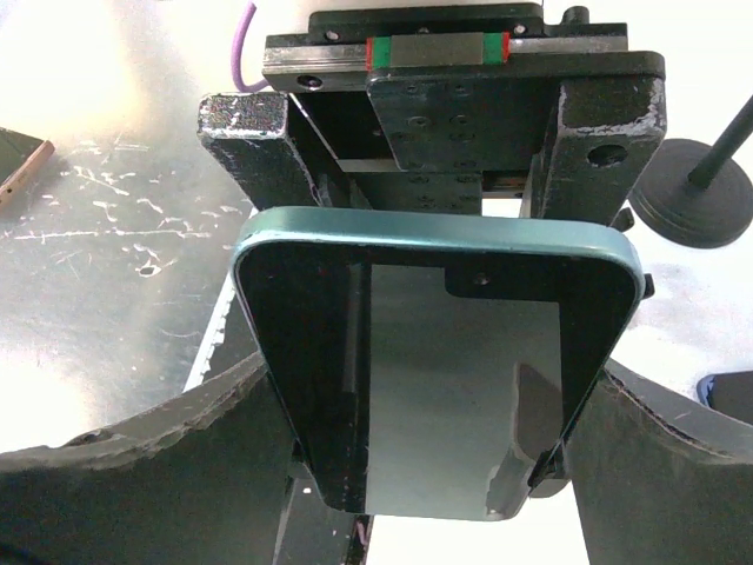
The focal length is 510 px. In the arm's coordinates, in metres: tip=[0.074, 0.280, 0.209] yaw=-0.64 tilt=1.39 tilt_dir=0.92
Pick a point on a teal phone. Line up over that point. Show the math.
Teal phone: pixel (406, 305)
Spot straight below the gripper: (413, 463)
Error right in the image ≈ -0.007 m
Error up in the image ≈ -0.016 m (as if seen from straight overhead; perspective puts the point's pixel above the landing spot)
Image right, in the arm's axes = (cos(yaw), sin(yaw)) = (cos(-0.64), sin(-0.64)) = (0.802, -0.597)
Image up, in the arm's axes = (-sin(yaw), cos(yaw)) = (0.597, 0.802)
Move = error right × image right + error up × image up = -0.007 × (0.802, -0.597) + (-0.016) × (0.597, 0.802) = (-0.015, -0.009) m
Goal = tip + move = (0.074, 0.280) + (-0.015, -0.009) = (0.059, 0.271) m
Length of the move = √((-0.015)² + (-0.009)²) = 0.017 m
Lined up before the move (within 0.02 m)? 0.017 < 0.02, so yes
